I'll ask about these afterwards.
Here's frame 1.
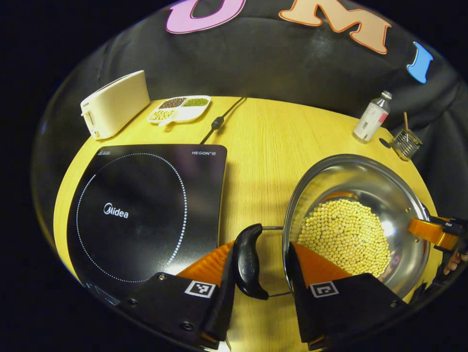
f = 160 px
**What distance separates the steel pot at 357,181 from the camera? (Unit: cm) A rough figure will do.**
17 cm

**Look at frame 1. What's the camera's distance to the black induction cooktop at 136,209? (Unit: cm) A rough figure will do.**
15 cm

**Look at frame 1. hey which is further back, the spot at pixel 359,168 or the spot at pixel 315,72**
the spot at pixel 315,72

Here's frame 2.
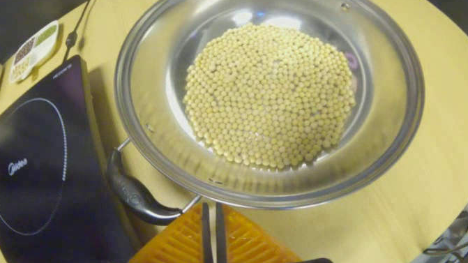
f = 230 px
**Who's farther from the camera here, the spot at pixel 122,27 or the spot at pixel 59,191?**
the spot at pixel 122,27

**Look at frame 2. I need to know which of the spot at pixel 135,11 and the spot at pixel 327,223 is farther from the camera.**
the spot at pixel 135,11

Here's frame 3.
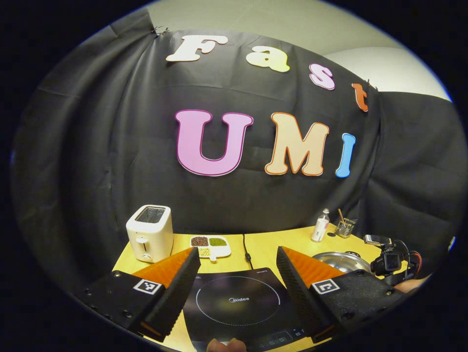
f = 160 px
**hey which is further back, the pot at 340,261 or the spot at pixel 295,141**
the spot at pixel 295,141

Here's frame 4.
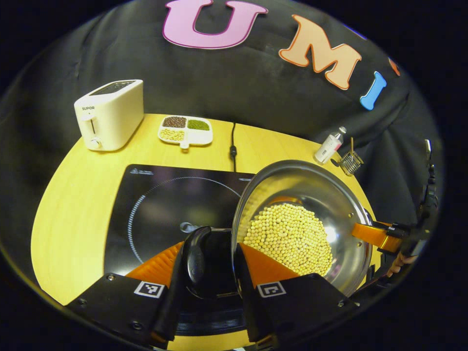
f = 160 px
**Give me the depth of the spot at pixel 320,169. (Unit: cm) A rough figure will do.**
21 cm

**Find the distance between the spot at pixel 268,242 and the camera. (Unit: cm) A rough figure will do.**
18 cm

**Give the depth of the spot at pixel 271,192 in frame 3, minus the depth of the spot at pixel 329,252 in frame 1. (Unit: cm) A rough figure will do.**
53 cm

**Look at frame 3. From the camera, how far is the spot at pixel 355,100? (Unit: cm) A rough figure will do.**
65 cm

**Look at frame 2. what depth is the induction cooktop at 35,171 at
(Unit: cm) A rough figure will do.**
17 cm

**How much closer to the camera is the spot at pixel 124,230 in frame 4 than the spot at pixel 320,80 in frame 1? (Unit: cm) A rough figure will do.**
16 cm

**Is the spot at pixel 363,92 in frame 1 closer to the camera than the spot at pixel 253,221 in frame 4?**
no

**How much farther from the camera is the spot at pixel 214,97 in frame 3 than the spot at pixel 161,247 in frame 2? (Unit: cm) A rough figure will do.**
45 cm

